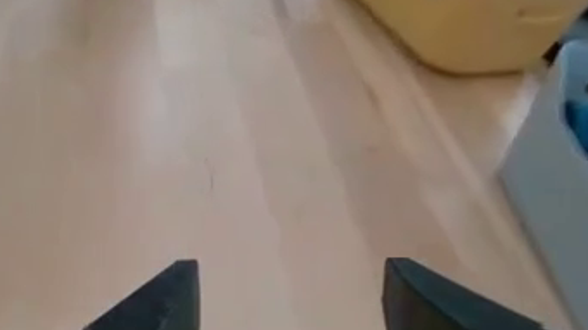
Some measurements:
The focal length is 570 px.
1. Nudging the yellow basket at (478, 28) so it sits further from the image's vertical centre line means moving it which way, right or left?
Right.
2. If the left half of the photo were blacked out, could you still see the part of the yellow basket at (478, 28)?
Yes.
